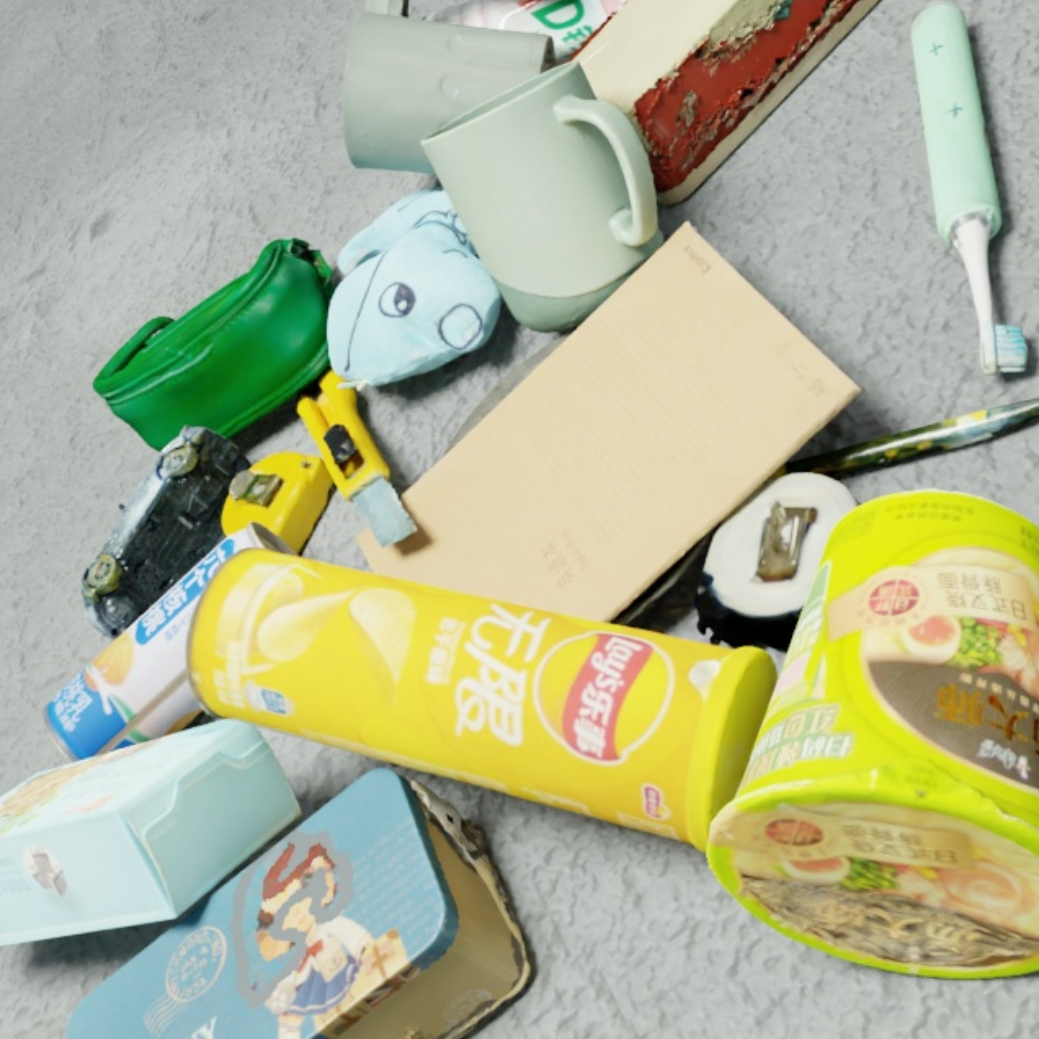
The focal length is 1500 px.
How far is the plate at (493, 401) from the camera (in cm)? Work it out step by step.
Edges: (493, 387), (684, 585)
Physical size ≈ 12.0 cm
Size in pixels = √((684 - 493)² + (585 - 387)²) = 275 px
Depth = focal length · physical size / size in pixels = 1500 · 12.0 / 275 = 65.5 cm
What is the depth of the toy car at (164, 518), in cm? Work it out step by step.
Edges: (227, 437), (100, 631)
Physical size ≈ 12.1 cm
Size in pixels = √((227 - 100)² + (631 - 437)²) = 232 px
Depth = focal length · physical size / size in pixels = 1500 · 12.1 / 232 = 78.2 cm
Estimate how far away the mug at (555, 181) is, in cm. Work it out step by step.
Edges: (476, 108), (588, 315)
Physical size ≈ 10.9 cm
Size in pixels = √((588 - 476)² + (315 - 108)²) = 235 px
Depth = focal length · physical size / size in pixels = 1500 · 10.9 / 235 = 69.6 cm
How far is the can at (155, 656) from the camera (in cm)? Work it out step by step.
Edges: (63, 749), (285, 548)
Physical size ≈ 14.4 cm
Size in pixels = √((285 - 63)² + (749 - 548)²) = 299 px
Depth = focal length · physical size / size in pixels = 1500 · 14.4 / 299 = 72.2 cm
